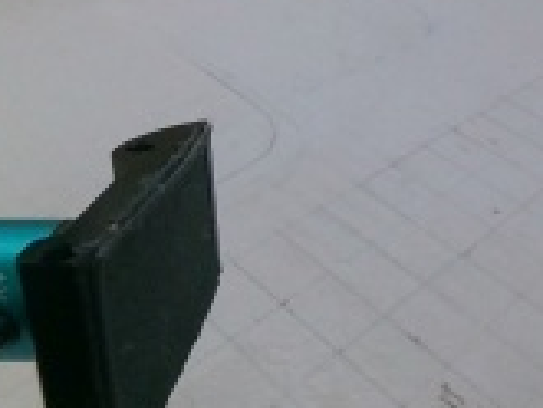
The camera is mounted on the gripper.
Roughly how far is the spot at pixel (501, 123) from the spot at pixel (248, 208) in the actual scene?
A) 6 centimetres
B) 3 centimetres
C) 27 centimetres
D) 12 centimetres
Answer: D)
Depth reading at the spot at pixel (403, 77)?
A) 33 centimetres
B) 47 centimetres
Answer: A)
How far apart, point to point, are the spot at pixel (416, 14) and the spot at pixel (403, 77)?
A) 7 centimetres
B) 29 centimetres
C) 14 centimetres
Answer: A)
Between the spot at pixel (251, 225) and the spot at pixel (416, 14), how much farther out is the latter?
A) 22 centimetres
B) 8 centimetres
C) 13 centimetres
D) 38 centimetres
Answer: C)
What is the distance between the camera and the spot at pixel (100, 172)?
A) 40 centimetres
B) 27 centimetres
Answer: B)
